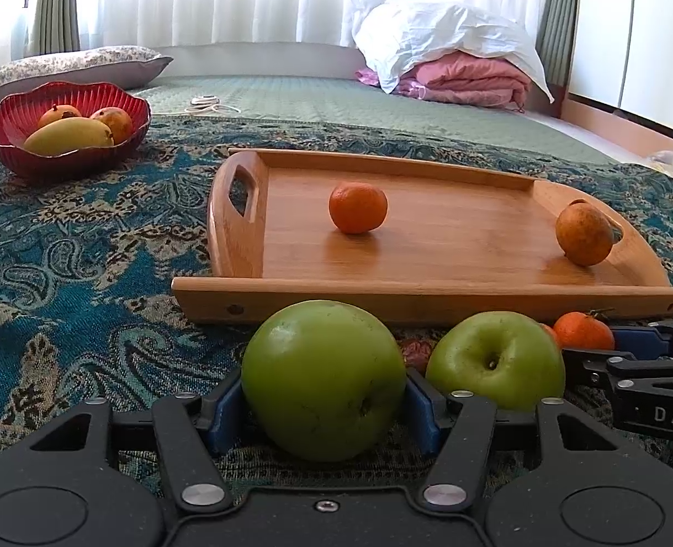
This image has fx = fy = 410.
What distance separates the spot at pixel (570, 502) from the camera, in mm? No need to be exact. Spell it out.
Fifty-three millimetres
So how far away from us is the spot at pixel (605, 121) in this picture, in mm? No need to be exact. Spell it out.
One thousand three hundred seventeen millimetres
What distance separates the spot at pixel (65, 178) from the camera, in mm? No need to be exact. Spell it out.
Three hundred sixty-five millimetres
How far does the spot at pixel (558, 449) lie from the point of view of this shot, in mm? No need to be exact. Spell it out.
Sixty-nine millimetres
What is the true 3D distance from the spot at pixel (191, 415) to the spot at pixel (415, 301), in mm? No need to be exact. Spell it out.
One hundred thirty-six millimetres
